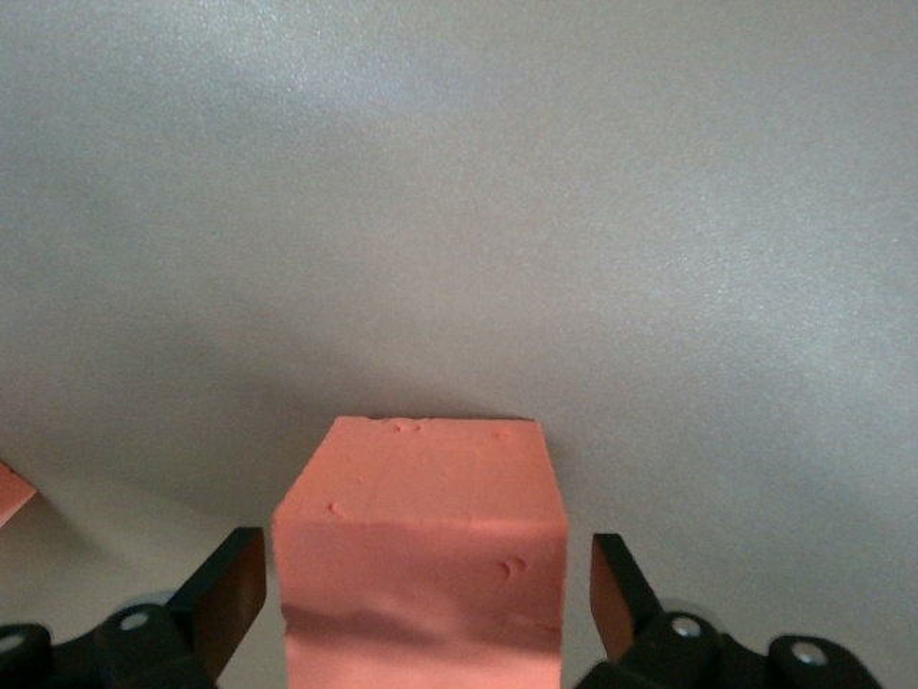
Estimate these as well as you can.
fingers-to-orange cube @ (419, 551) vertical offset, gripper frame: 0.025 m up.
